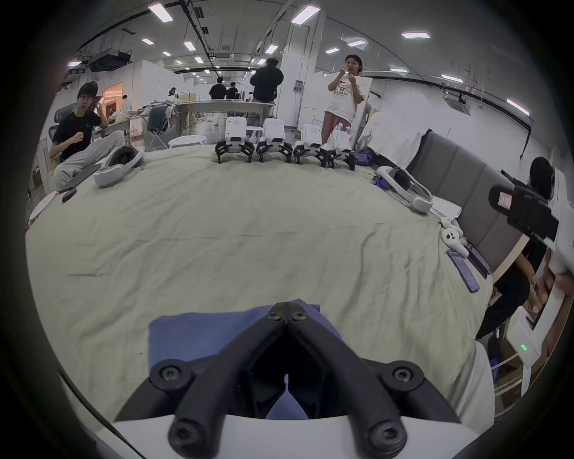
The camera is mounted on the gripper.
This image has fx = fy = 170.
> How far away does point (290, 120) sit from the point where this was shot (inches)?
197.3 in
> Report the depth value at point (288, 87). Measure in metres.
4.273 m
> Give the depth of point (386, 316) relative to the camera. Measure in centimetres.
21.3 cm
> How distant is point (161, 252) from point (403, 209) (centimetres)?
72.5 cm
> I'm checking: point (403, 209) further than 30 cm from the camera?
yes
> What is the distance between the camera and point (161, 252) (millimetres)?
236 mm
